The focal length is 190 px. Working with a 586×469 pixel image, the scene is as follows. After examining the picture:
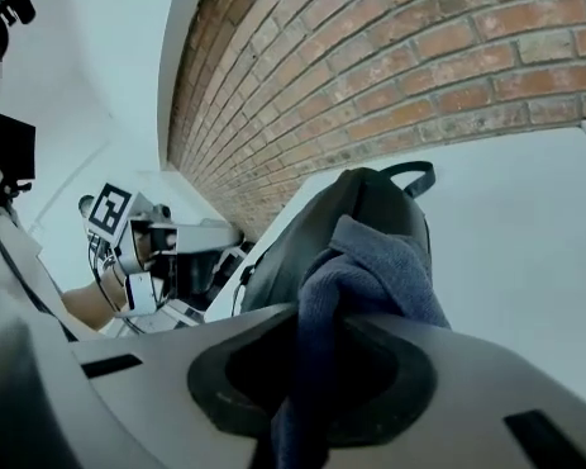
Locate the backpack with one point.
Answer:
[344, 214]

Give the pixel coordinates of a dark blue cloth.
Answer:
[363, 270]

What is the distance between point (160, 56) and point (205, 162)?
0.893 meters

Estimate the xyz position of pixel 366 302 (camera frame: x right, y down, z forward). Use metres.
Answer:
(0.037, 0.036, 0.092)

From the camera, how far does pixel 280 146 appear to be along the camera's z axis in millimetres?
694

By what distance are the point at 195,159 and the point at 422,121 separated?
1529mm

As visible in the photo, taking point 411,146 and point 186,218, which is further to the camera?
point 186,218

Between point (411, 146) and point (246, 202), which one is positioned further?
point (246, 202)

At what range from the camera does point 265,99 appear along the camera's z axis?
21.32 inches

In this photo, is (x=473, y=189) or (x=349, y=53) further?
(x=349, y=53)

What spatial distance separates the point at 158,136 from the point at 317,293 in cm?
151.5

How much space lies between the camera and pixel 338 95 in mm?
398

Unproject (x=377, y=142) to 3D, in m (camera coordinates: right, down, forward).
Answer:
(0.226, -0.244, 0.442)

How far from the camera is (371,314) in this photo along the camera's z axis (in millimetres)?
88

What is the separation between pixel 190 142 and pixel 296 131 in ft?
3.263

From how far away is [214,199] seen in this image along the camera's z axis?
193.8 centimetres

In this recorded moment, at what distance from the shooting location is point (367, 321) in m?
0.081

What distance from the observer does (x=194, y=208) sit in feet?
7.214

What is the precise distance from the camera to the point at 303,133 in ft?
1.886
